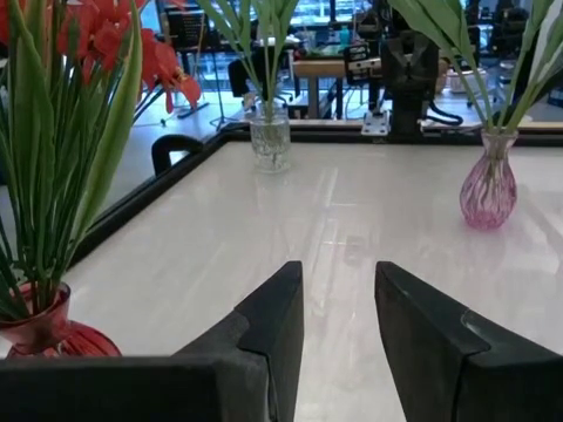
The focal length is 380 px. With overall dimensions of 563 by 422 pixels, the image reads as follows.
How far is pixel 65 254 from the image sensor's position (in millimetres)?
191

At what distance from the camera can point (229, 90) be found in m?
4.237

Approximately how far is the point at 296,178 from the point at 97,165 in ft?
1.455

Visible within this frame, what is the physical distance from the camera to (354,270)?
1.242 feet

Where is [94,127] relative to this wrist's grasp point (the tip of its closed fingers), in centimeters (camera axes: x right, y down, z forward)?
(-10.5, -6.0, 7.6)

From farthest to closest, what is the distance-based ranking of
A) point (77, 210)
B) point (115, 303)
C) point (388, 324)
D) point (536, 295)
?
point (115, 303), point (536, 295), point (77, 210), point (388, 324)

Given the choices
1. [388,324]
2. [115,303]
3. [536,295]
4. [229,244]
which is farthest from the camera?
[229,244]

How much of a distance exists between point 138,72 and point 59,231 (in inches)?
3.68

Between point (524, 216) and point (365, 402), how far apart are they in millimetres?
333

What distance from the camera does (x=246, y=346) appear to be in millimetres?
61

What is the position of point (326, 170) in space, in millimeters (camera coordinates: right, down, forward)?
(74, -66, 620)

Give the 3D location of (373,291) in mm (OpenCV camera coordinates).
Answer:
(85, 74, 347)

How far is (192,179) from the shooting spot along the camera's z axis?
622 millimetres

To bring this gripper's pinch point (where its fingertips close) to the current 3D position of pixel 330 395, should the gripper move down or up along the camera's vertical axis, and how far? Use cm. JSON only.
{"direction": "down", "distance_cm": 10.6}

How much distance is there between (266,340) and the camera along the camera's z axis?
6.3 centimetres

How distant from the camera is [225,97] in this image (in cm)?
439.0

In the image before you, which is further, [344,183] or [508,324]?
[344,183]

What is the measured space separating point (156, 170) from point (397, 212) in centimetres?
45.2

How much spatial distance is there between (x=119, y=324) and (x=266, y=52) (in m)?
0.407

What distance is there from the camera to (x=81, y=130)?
182 millimetres

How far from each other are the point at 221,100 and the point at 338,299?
13.869 ft

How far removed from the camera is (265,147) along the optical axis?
2.017ft

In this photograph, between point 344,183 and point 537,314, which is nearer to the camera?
point 537,314

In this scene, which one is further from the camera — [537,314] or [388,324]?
[537,314]

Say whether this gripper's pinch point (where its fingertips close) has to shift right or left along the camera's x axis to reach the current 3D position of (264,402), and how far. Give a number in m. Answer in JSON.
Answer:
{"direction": "left", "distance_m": 0.019}

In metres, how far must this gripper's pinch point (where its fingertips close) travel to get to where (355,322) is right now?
0.223

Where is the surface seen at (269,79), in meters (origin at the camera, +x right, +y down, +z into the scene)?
(-0.018, -0.197, 0.571)
